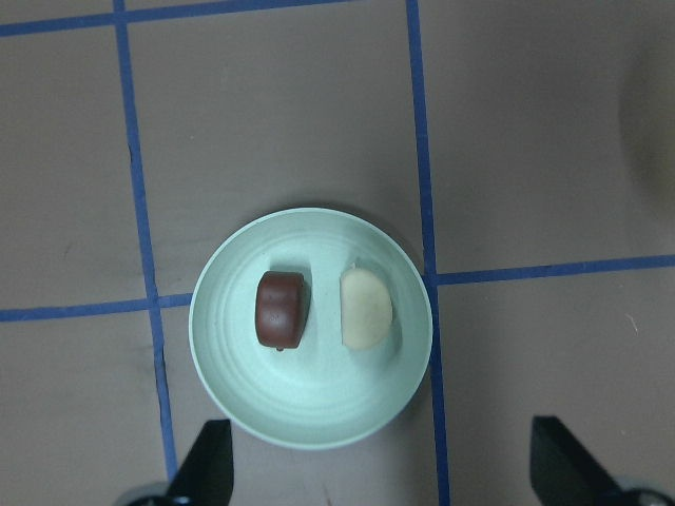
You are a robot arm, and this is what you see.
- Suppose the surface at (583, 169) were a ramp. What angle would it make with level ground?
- 0 deg
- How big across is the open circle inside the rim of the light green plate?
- 19.4 cm
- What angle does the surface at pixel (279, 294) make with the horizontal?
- 21 deg
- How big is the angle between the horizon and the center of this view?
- 84 deg
